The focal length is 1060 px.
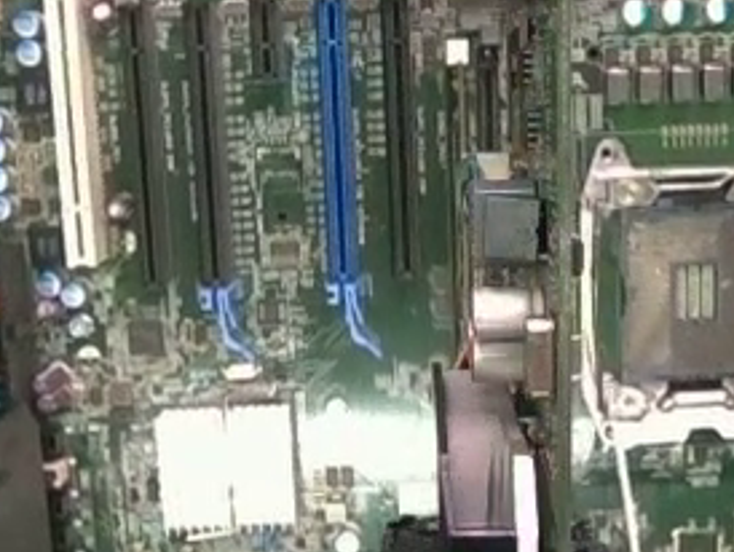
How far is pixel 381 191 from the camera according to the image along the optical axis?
1.119 feet

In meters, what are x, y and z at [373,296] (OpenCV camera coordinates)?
(0.003, 0.006, 0.348)

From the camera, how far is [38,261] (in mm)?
348

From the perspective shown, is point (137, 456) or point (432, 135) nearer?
point (432, 135)

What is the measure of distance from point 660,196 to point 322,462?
0.468ft

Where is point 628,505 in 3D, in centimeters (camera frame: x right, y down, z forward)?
(8.2, 7.1, 32.7)

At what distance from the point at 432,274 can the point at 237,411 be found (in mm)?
79

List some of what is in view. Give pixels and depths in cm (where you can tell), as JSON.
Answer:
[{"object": "processor socket", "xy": [689, 285], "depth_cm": 34.3}, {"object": "gpu", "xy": [491, 515]}, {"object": "motherboard", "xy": [285, 116], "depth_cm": 34.0}]

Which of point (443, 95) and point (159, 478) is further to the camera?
point (159, 478)

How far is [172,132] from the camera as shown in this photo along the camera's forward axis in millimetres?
342

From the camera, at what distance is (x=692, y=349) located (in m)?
0.346

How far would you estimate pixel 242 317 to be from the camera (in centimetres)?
35.1

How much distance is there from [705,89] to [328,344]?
14.7 centimetres

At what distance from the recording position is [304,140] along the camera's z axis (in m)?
0.341

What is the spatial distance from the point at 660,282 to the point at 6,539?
0.706 ft

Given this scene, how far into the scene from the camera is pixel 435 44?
33.3cm

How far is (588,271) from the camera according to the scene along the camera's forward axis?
0.344m
